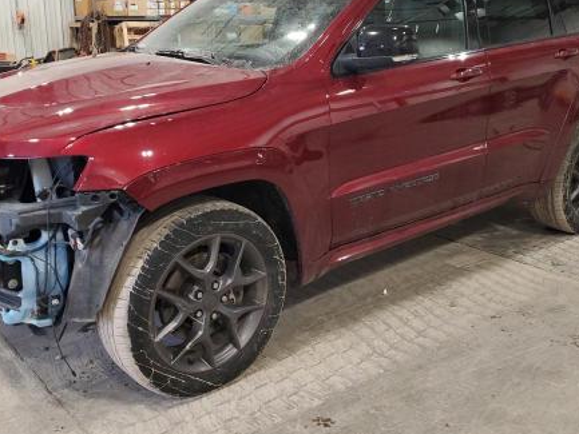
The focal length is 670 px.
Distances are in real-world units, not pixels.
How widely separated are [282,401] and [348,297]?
941mm

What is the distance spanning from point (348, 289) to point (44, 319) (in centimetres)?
165

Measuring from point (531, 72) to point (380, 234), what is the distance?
49.1 inches

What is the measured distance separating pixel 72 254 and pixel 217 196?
591 mm

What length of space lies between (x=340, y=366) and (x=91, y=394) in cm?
99

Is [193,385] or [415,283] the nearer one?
[193,385]

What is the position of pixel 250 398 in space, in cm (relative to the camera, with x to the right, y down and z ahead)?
(-15, 69, 257)

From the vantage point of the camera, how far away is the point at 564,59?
143 inches

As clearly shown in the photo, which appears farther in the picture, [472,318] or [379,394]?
[472,318]

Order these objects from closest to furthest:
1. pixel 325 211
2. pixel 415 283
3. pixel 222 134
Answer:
pixel 222 134, pixel 325 211, pixel 415 283

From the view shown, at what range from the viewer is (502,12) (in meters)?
3.38

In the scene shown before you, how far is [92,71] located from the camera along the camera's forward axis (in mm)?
2676

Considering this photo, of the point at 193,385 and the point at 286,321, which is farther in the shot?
the point at 286,321

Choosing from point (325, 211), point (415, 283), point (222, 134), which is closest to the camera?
point (222, 134)

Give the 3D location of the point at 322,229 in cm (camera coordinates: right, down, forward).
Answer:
(14, 5, 275)

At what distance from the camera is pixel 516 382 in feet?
8.75

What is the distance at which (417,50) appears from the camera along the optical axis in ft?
9.82

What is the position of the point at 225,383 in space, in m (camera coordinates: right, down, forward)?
(-0.25, 0.64, 2.61)

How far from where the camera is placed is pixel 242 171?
238cm

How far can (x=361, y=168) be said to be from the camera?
111 inches

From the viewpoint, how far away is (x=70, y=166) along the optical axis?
2.17 meters

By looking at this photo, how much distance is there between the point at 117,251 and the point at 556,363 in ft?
6.02

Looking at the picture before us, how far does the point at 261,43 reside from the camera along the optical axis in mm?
2818
